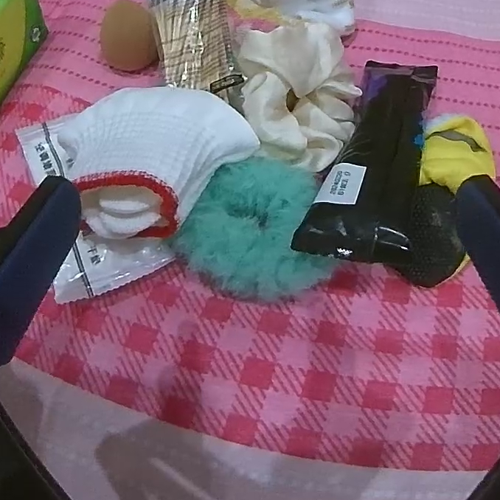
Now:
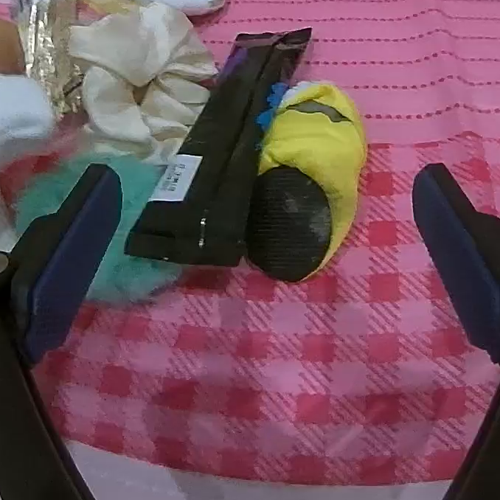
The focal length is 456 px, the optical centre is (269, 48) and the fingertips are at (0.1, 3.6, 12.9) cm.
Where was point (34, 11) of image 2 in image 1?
[181, 4]
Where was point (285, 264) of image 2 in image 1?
[425, 271]
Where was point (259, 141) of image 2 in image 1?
[418, 160]
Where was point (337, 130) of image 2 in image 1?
[478, 158]
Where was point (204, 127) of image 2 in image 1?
[361, 142]
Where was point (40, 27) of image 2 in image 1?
[188, 21]
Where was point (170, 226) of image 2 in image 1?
[342, 226]
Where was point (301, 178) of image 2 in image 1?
[447, 195]
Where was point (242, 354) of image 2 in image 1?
[380, 350]
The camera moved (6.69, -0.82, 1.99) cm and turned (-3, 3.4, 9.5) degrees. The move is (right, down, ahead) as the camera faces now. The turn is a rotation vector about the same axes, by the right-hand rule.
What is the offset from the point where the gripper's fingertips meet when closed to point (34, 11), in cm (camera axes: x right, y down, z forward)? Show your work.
In image 1: (181, 4)
Lens distortion: too large to triangulate
Depth ≈ 25.2 cm
Right of the camera ≈ -14.4 cm
Down from the camera ≈ -2.3 cm
Offset = (right, down, depth) − fingertips = (-14.4, -2.3, 25.2) − (0.1, 3.6, 12.9) = (-14.5, -5.9, 12.3) cm
Would closing now pinch that exact spot? no
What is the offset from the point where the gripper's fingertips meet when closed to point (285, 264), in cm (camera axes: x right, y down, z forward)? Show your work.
In image 1: (425, 271)
Lens distortion: too large to triangulate
Depth ≈ 16.7 cm
Right of the camera ≈ 0.6 cm
Down from the camera ≈ 8.6 cm
Offset = (right, down, depth) − fingertips = (0.6, 8.6, 16.7) − (0.1, 3.6, 12.9) = (0.5, 5.0, 3.8) cm
Would closing now pinch that exact spot? no
